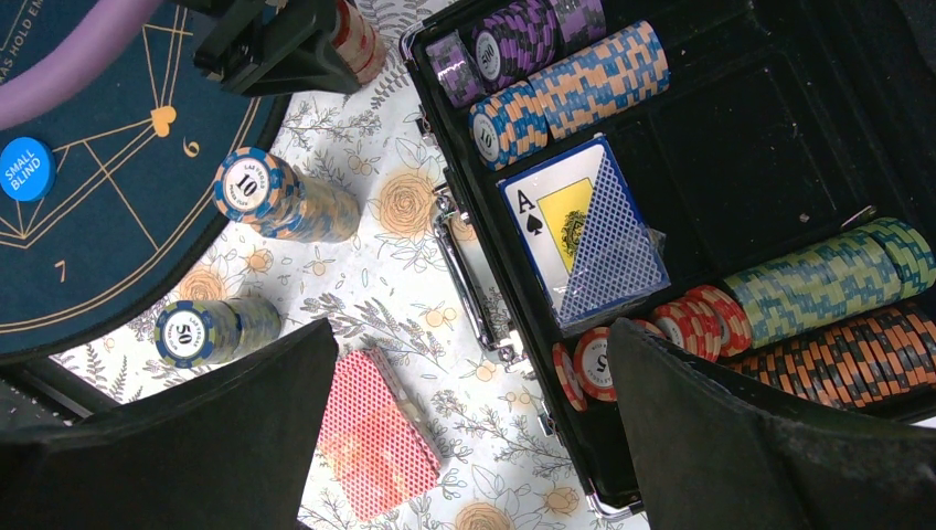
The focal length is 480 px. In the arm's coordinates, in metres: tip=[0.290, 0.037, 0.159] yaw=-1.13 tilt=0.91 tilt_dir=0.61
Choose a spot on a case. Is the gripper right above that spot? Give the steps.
Case: at (782, 146)
Where the gripper would land: (516, 307)
Gap right in the picture ≈ 0.145 m
Gap up in the picture ≈ 0.089 m
Picture right, in the arm's axes = (cos(yaw), sin(yaw)) = (cos(-1.13), sin(-1.13)) = (0.427, -0.904)
Picture up, in the arm's axes = (-sin(yaw), cos(yaw)) = (0.904, 0.427)
Move = gap right · picture right + gap up · picture up = 0.145 · (0.427, -0.904) + 0.089 · (0.904, 0.427) = (0.142, -0.093) m
Goal = tip + move = (0.290, 0.037) + (0.142, -0.093) = (0.432, -0.056) m
Length of the move = √(0.142² + (-0.093)²) = 0.170 m
Lined up (within 0.02 m)? 0.170 ≥ 0.02, so no
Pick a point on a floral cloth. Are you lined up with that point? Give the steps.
Floral cloth: at (372, 284)
Where the gripper would land: (516, 307)
Gap right in the picture ≈ -0.102 m
Gap up in the picture ≈ 0.013 m
Picture right, in the arm's axes = (cos(yaw), sin(yaw)) = (cos(-1.13), sin(-1.13)) = (0.427, -0.904)
Picture up, in the arm's axes = (-sin(yaw), cos(yaw)) = (0.904, 0.427)
Move = gap right · picture right + gap up · picture up = -0.102 · (0.427, -0.904) + 0.013 · (0.904, 0.427) = (-0.032, 0.098) m
Goal = tip + move = (0.290, 0.037) + (-0.032, 0.098) = (0.258, 0.135) m
Length of the move = √((-0.032)² + 0.098²) = 0.103 m
Lined up (within 0.02 m)? 0.103 ≥ 0.02, so no
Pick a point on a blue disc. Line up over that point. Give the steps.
Blue disc: at (28, 160)
Where the gripper would land: (516, 307)
Gap right in the picture ≈ -0.385 m
Gap up in the picture ≈ 0.110 m
Picture right, in the arm's axes = (cos(yaw), sin(yaw)) = (cos(-1.13), sin(-1.13)) = (0.427, -0.904)
Picture up, in the arm's axes = (-sin(yaw), cos(yaw)) = (0.904, 0.427)
Move = gap right · picture right + gap up · picture up = -0.385 · (0.427, -0.904) + 0.110 · (0.904, 0.427) = (-0.065, 0.395) m
Goal = tip + move = (0.290, 0.037) + (-0.065, 0.395) = (0.225, 0.432) m
Length of the move = √((-0.065)² + 0.395²) = 0.400 m
Already lined up (within 0.02 m)? 0.400 ≥ 0.02, so no
